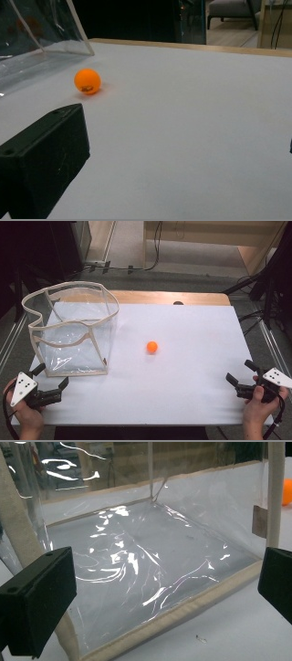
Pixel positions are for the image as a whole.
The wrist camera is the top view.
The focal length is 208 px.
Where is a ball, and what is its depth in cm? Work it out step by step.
Pixel: (87, 82)
Edges: (87, 68), (87, 94)
Size in the image = 94 − 68 = 26 px
Actual size ≈ 4.1 cm
Distance from the camera = focal length × actual size / size in the image = 208 × 4.1 / 26 = 32.8 cm
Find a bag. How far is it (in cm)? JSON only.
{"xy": [26, 43], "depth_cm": 51.9}
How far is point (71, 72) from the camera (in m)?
0.439
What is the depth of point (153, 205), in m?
0.164
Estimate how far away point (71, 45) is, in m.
0.536
